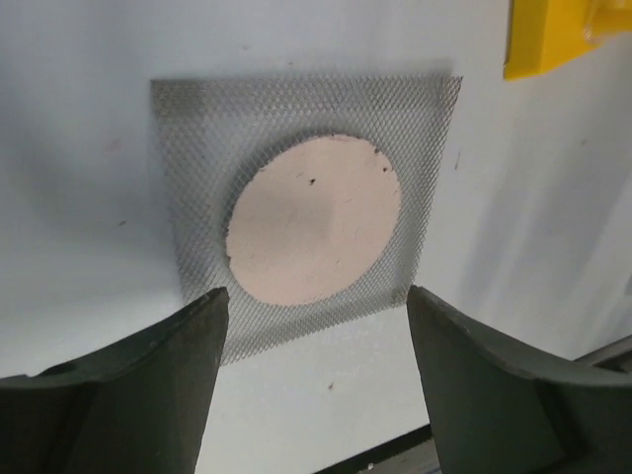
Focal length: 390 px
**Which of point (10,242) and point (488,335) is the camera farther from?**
Point (10,242)

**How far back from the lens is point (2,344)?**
Approximately 0.133 m

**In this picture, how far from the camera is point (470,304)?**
Approximately 0.268 m

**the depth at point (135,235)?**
Approximately 0.137 m

